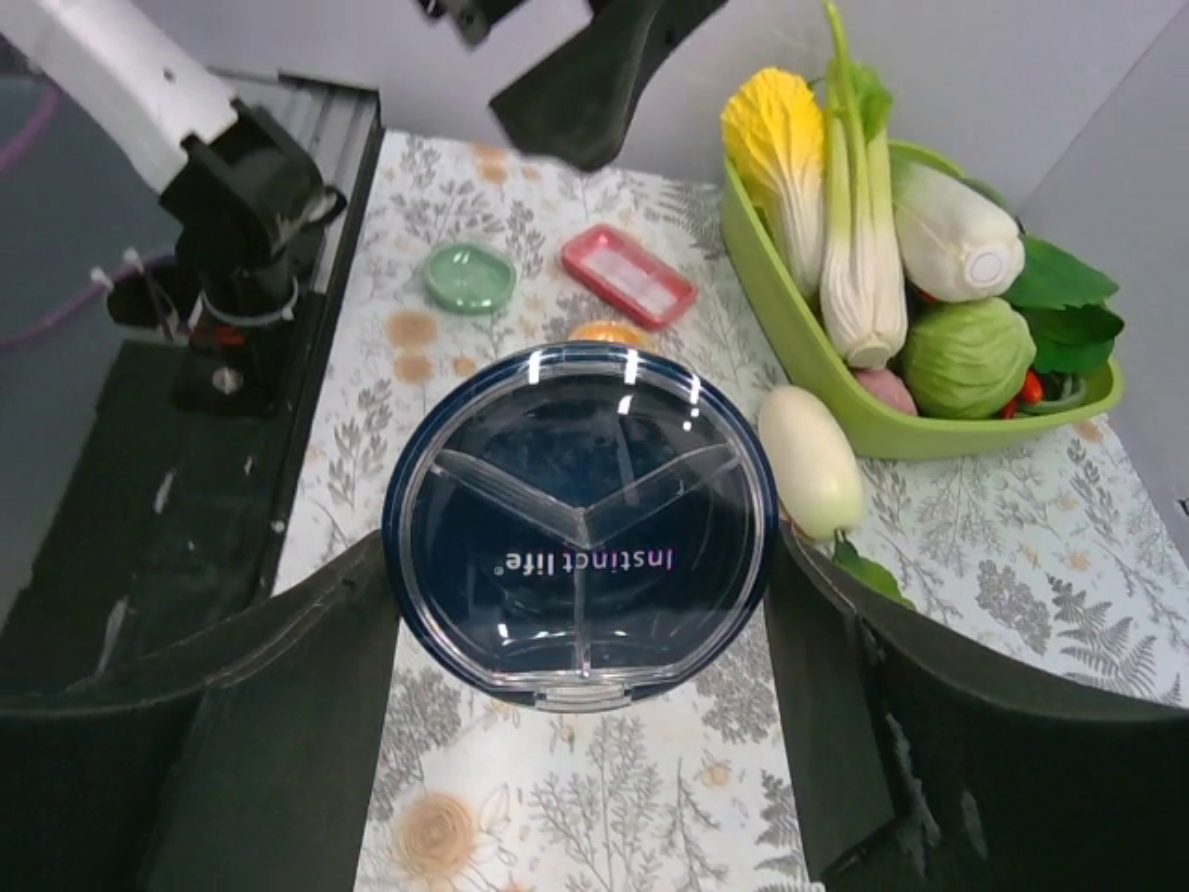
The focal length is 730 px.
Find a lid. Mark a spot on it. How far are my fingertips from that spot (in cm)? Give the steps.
Where the fingertips would meet: pixel (588, 548), depth ~ 14.9 cm
Lid: pixel (580, 511), depth ~ 13.2 cm
Forward = object depth - fingertip depth = 13.2 - 14.9 = -1.7 cm
Right of the fingertips ~ -0.1 cm
Down from the fingertips ~ -0.9 cm
Distance = sqrt(forward**2 + right**2 + down**2) = sqrt((-1.7)**2 + (-0.1)**2 + (-0.9)**2) = 1.9 cm
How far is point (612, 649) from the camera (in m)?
0.137
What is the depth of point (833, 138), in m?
0.588
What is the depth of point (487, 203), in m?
0.671
